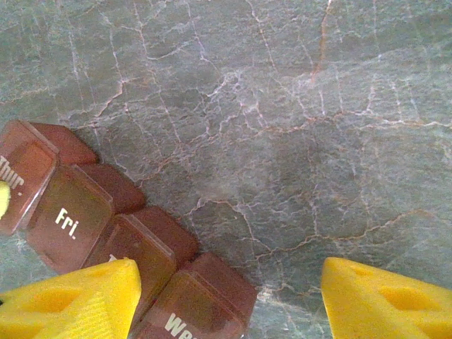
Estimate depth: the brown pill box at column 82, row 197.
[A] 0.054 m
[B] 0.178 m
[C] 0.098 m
C
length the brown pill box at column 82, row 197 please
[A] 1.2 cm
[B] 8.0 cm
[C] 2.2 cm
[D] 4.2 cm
D
